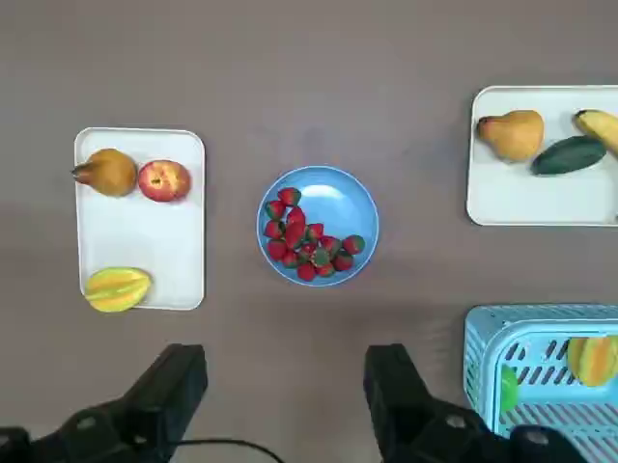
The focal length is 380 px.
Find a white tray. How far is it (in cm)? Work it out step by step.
Location: (131, 231)
Endpoints: (77, 218), (203, 218)
Size in the image = 203 - 77 = 126 px
Actual size ~ 22.3 cm
Depth = focal length * actual size / size in the image = 380 * 22.3 / 126 = 67.3 cm
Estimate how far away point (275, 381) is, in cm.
67.6
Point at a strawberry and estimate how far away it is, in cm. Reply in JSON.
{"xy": [288, 195], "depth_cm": 59.8}
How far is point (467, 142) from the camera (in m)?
0.60
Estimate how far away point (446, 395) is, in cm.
66.6
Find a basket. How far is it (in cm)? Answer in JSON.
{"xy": [539, 327], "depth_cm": 45.5}
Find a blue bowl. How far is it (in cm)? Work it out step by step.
Location: (335, 200)
Endpoints: (257, 226), (379, 226)
Size in the image = 379 - 257 = 122 px
Actual size ~ 19.9 cm
Depth = focal length * actual size / size in the image = 380 * 19.9 / 122 = 62.0 cm
